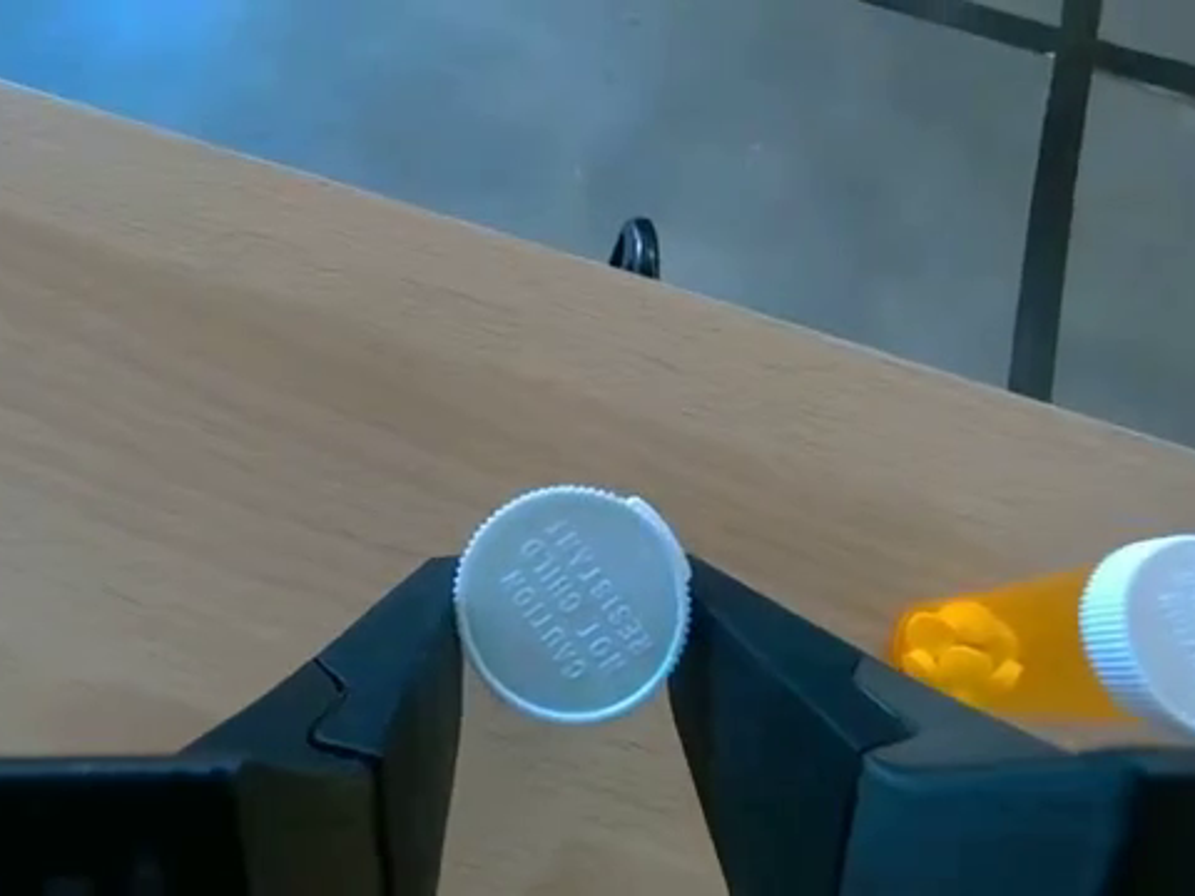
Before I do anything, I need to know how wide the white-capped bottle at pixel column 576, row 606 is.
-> 2.7 centimetres
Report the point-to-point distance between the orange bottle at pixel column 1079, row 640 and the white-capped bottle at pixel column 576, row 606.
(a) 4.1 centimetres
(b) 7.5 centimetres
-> (b)
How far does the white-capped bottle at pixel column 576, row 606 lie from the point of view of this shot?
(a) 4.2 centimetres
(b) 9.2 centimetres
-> (b)
